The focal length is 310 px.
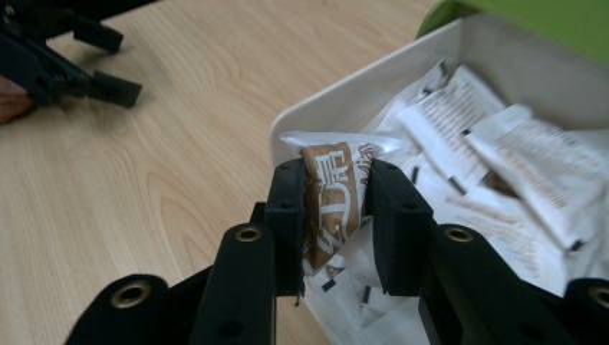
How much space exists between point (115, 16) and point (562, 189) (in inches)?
18.83

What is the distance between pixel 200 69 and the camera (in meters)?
0.322

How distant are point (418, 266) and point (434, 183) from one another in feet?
0.254

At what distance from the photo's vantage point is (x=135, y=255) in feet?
0.686

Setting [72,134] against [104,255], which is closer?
[104,255]

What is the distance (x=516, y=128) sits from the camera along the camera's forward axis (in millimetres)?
157

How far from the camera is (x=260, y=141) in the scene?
263 millimetres

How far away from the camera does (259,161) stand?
251mm

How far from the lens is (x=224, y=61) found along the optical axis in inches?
12.94

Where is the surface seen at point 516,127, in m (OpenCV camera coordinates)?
(0.108, -0.023, 0.157)

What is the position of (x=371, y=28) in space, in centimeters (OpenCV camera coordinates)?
(7.7, -16.6, 35.8)

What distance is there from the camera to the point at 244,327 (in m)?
0.047

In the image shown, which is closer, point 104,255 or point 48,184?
point 104,255

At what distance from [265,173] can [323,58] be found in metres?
0.154

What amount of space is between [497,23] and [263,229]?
0.512 feet

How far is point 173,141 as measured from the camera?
266 millimetres

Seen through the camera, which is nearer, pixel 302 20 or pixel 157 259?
pixel 157 259

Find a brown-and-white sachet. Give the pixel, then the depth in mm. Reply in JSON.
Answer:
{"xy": [331, 196], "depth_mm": 94}
